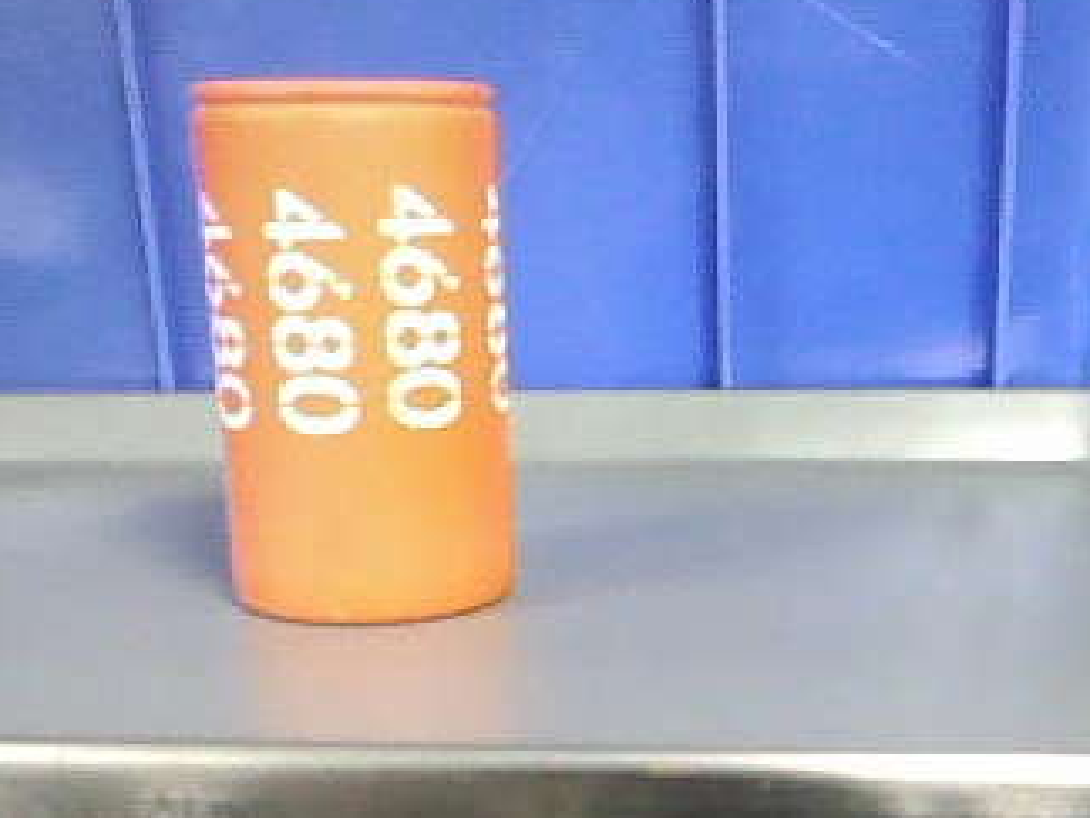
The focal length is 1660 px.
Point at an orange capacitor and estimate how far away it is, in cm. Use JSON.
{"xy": [351, 348], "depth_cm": 24.6}
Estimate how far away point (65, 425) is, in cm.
40.3
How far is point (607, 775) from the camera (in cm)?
16.4
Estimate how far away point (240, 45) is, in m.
0.390
